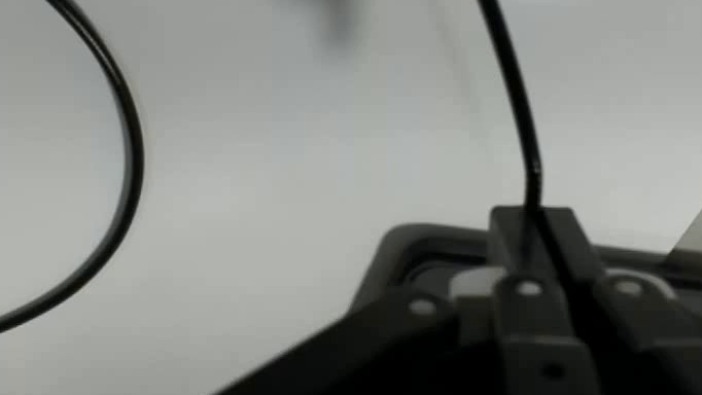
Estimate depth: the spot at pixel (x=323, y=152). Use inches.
9.6in
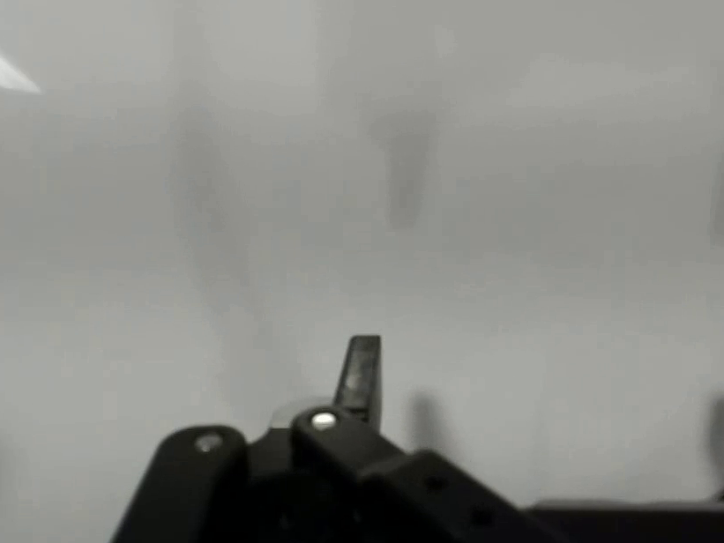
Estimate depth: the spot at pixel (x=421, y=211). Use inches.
7.8in
